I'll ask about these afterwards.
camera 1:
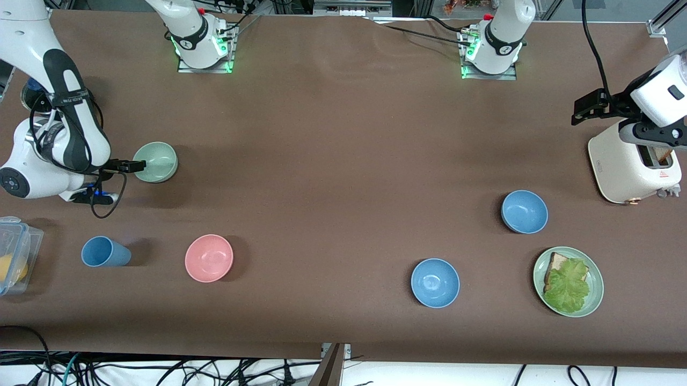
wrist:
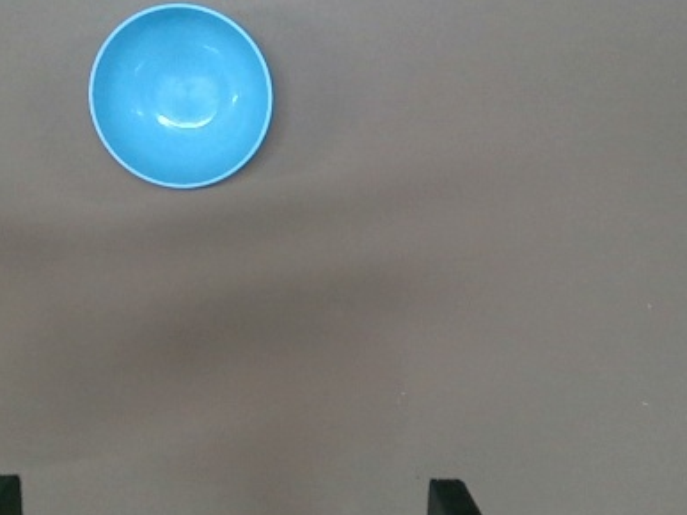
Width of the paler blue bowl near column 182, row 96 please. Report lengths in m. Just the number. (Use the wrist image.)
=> 0.139
